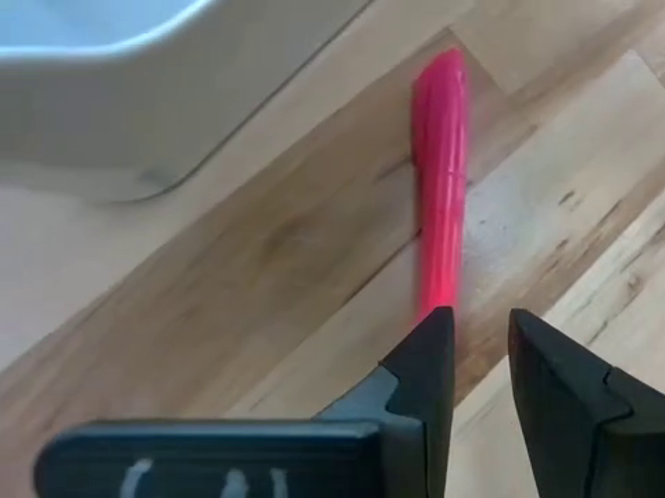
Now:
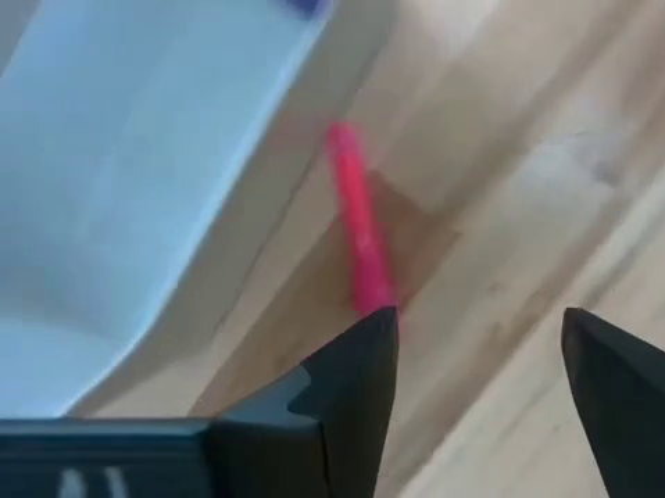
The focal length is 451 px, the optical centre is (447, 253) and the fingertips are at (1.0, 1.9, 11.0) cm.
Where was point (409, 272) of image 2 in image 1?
[476, 155]
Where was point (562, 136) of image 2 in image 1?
[652, 52]
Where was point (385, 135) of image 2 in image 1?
out of view
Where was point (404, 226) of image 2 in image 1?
[478, 101]
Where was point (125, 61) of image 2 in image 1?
out of view
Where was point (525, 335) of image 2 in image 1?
[595, 259]
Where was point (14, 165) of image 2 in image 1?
out of view
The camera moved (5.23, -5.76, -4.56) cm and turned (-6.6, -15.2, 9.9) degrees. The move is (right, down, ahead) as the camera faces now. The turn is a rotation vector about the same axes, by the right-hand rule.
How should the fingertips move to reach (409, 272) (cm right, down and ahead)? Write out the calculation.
Same point in image 1: (476, 155)
Lens distortion: small
With the camera's turn undone = (476, 155) rotated by (6.6, 15.2, -9.9) degrees = (580, 78)
Disparity in y = 78 - 272 = -194 px
Pixels from centre = 78 - 253 = -175 px
Depth = (focal length · move down - pixels from centre · move ahead) / disparity = (451 · (-5.76) - (-175) · (-4.56)) / (-194) = (-2597.76 - 798) / (-194) = -3395.76 / (-194) = 17.5 cm
Right of the camera = (x - centre x) · depth / focal length = (409 - 447) · 17.5 / 451 = -1.5 cm
Down from the camera = (y - centre y) · depth / focal length = (272 - 253) · 17.5 / 451 = 0.7 cm
Offset = (right, down, depth) - fingertips = (-1.5, 0.7, 17.5) - (1.0, 1.9, 11.0) = (-2.5, -1.2, 6.5) cm
If I closed now, would that point be between the fingertips? no
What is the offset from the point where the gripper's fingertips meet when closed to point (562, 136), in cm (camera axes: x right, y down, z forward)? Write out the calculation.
Same point in image 1: (652, 52)
Lens distortion: small
With the camera's turn undone = (652, 52) rotated by (6.6, 15.2, -9.9) degrees = (787, -111)
Disparity in y = -111 - 136 = -247 px
Pixels from centre = -111 - 253 = -364 px
Depth = (focal length · move down - pixels from centre · move ahead) / disparity = (451 · (-5.76) - (-364) · (-4.56)) / (-247) = (-2597.76 - 1659.84) / (-247) = -4257.6 / (-247) = 17.2 cm
Right of the camera = (x - centre x) · depth / focal length = (562 - 447) · 17.2 / 451 = 4.4 cm
Down from the camera = (y - centre y) · depth / focal length = (136 - 253) · 17.2 / 451 = -4.5 cm
Offset = (right, down, depth) - fingertips = (4.4, -4.5, 17.2) - (1.0, 1.9, 11.0) = (3.4, -6.4, 6.2) cm
If I closed now, would that point be between the fingertips? no
